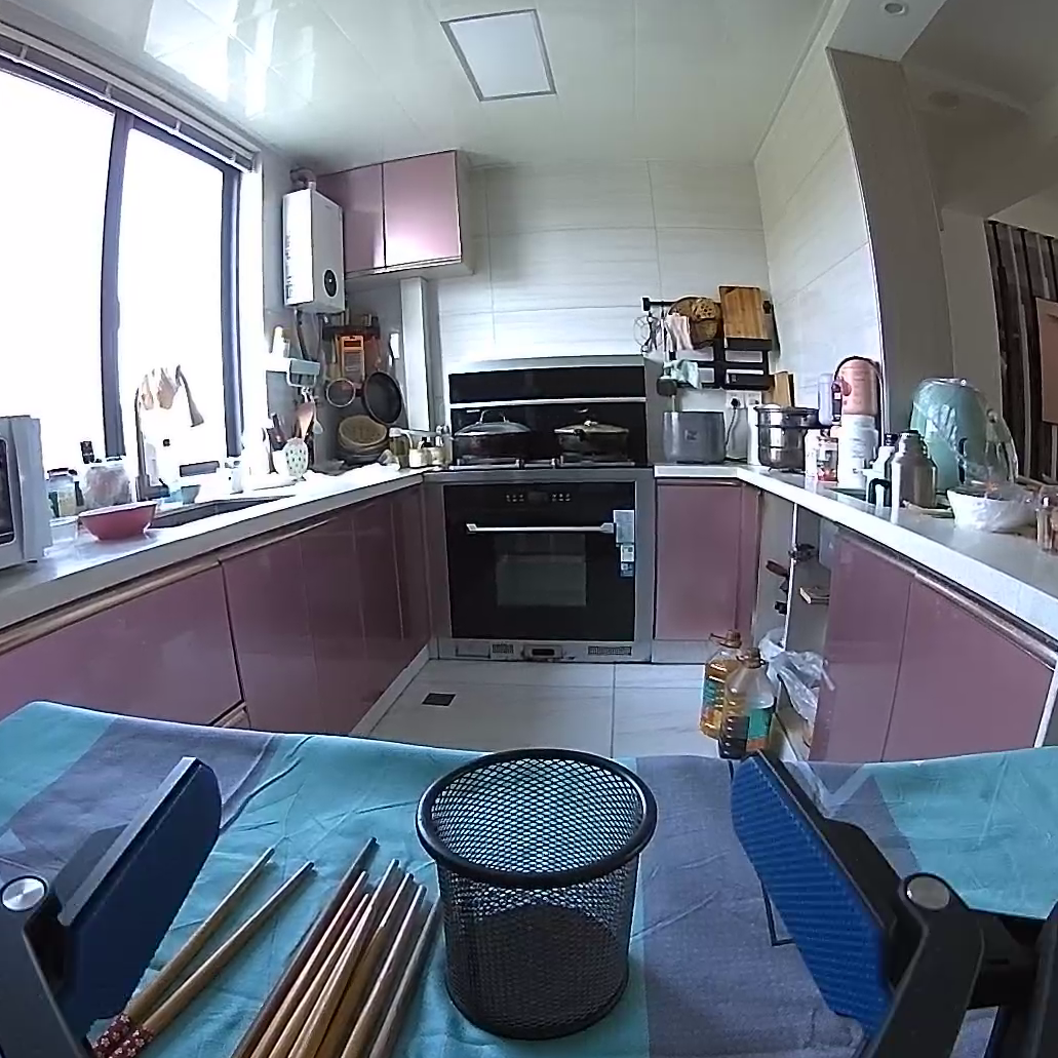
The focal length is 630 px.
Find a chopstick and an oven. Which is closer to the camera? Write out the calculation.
Chopstick: pixel (168, 973), depth ≈ 22.8 cm
Oven: pixel (550, 570), depth ≈ 250.4 cm
Compare the depths: 22.8 < 250.4
Closer: chopstick
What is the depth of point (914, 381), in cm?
140.4
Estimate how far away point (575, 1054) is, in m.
0.196
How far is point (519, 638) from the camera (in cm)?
261.0
